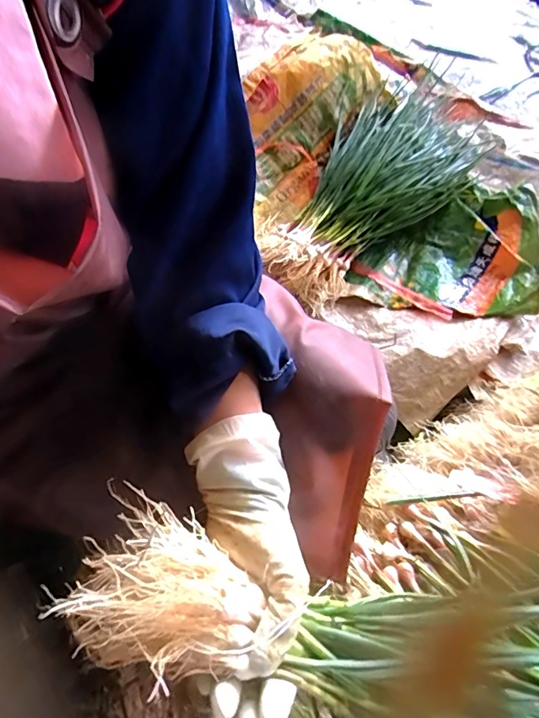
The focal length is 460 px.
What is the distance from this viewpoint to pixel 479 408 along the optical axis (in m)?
0.740

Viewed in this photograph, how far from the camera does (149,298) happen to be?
0.332 metres

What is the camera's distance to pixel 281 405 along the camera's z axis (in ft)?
1.196

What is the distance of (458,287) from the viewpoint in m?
0.836

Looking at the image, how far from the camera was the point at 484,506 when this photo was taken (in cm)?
54.7

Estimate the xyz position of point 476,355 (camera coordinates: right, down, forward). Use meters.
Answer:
(0.346, -0.005, 0.768)

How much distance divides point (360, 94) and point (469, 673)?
973mm

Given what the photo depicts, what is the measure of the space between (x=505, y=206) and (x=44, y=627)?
41.10 inches

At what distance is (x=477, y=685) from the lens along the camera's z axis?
301mm

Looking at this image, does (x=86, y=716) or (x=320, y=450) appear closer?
(x=320, y=450)

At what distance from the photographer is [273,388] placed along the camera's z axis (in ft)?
1.182

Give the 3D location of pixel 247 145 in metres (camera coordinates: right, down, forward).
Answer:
(-0.015, -0.146, 0.314)

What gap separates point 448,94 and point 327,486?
986mm

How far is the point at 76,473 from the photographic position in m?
0.390

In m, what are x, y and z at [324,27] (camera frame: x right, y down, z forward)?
(0.125, -0.752, 1.042)

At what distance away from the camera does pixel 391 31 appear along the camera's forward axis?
1.118m

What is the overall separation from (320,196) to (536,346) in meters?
0.474

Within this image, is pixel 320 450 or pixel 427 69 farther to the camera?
pixel 427 69

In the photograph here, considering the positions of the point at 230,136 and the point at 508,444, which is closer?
the point at 230,136

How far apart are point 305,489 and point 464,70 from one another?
109.2cm

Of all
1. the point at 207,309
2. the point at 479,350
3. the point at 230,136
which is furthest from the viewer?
the point at 479,350

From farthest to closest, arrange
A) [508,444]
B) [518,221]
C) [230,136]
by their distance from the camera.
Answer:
1. [518,221]
2. [508,444]
3. [230,136]

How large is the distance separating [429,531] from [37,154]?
50.4 cm
